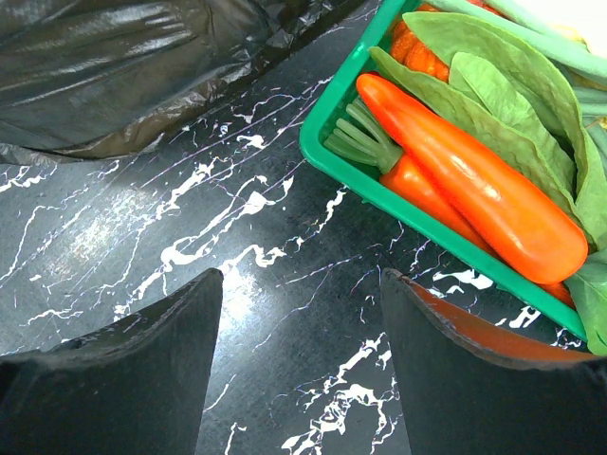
Question: Suppose a robot drags the carrot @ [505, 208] a little to the left. Relative to the image, is that toward the centre or away from the centre?
A. toward the centre
B. away from the centre
Answer: A

Question: In a right-to-left scan of the image, is the carrot met before or after the midpoint?
A. before
B. after
Answer: A

